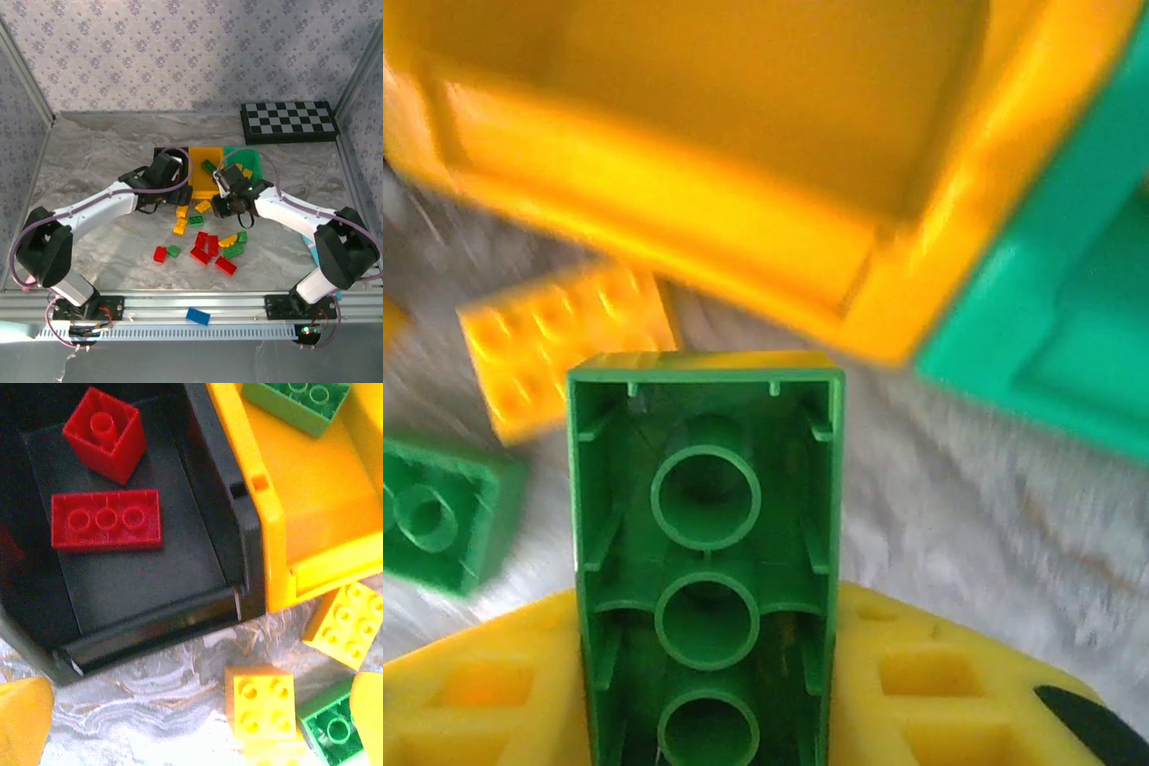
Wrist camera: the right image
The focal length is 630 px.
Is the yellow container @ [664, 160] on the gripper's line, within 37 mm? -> No
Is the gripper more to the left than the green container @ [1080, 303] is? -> Yes
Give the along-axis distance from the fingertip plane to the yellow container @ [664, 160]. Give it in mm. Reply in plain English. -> Counting only the direction the gripper points, the yellow container @ [664, 160] is ahead of the jaw tips by 53 mm.
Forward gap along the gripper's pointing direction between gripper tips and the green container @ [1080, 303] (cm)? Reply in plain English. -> Counting only the direction the gripper points, the green container @ [1080, 303] is ahead of the jaw tips by 2.9 cm.
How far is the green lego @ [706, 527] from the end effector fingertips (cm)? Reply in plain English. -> Straight-line range from the fingertips to the green lego @ [706, 527]: 2.6 cm.
